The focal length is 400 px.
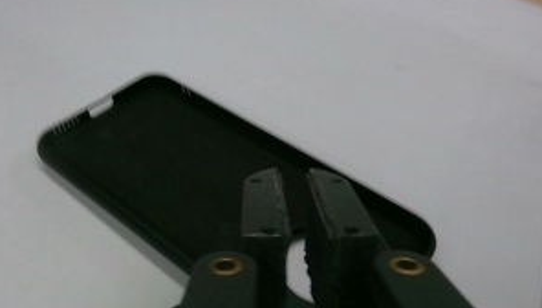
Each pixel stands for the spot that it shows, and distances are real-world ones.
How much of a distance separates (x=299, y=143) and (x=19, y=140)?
130 mm

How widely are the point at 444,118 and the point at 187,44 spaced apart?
15.5 cm

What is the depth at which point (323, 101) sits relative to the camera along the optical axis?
222 mm

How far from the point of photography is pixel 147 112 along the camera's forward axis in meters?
0.200

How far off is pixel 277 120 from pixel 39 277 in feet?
0.417

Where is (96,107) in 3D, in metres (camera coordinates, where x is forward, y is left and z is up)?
(0.199, 0.088, 0.023)

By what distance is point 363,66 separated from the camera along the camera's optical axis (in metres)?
0.250

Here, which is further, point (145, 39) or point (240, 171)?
point (145, 39)

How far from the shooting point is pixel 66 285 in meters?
0.135

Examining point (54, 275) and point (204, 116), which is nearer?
point (54, 275)

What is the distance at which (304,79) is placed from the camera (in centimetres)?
23.4

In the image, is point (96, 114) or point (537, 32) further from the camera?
point (537, 32)

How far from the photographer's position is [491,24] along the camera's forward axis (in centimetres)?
30.9

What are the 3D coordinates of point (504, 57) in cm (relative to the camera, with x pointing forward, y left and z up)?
(27.7, -15.8, 6.5)

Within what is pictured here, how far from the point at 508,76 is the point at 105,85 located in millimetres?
246

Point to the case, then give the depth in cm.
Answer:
[174,164], 17.9 cm

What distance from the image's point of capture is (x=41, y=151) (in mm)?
173

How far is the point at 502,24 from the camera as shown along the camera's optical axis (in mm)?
311
